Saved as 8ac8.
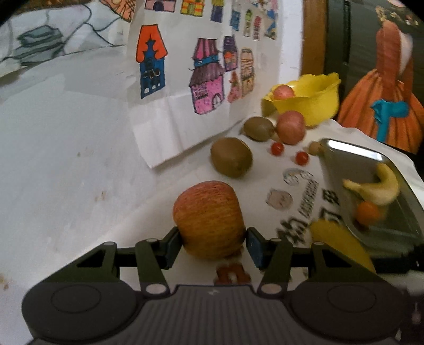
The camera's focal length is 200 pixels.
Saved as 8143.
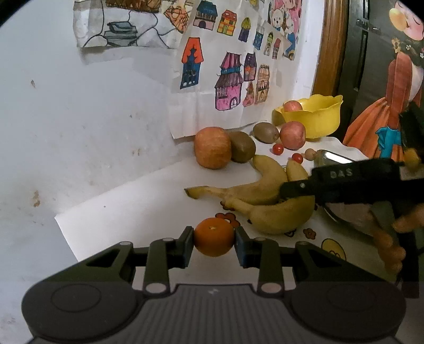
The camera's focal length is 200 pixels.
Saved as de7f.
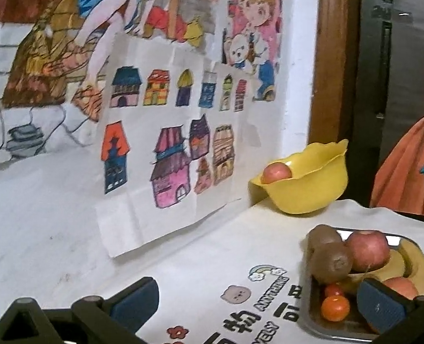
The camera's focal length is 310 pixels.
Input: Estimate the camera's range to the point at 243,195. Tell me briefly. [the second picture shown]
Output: 22.9 centimeters, roughly.
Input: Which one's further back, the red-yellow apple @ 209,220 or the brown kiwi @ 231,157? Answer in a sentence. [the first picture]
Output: That's the brown kiwi.
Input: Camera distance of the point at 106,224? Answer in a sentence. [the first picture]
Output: The point at 106,224 sits about 18.8 centimeters away.
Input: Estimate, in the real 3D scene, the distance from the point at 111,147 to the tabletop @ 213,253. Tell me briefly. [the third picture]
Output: Roughly 22.6 centimeters.
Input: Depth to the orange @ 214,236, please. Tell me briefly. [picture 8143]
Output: 12.7 centimeters.
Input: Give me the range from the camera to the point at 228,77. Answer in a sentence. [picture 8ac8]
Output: The camera is 28.7 centimeters from the point at 228,77.
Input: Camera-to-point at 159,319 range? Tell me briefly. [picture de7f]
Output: Estimated at 31.0 centimeters.
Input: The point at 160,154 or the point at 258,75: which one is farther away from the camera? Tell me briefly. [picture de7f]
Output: The point at 258,75, I'd say.
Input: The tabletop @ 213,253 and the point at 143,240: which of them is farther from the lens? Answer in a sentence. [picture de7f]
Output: The tabletop @ 213,253 lies farther out.
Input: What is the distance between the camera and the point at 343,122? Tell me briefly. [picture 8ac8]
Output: Looks like 74.5 centimeters.
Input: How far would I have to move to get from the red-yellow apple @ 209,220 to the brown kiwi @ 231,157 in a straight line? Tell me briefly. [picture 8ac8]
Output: Approximately 13.5 centimeters.
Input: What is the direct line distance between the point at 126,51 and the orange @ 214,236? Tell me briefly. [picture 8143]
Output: Around 20.9 centimeters.
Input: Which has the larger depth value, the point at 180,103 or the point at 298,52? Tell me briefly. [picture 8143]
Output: Looks like the point at 298,52.
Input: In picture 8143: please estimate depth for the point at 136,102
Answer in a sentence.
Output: I'd say 21.4 centimeters.
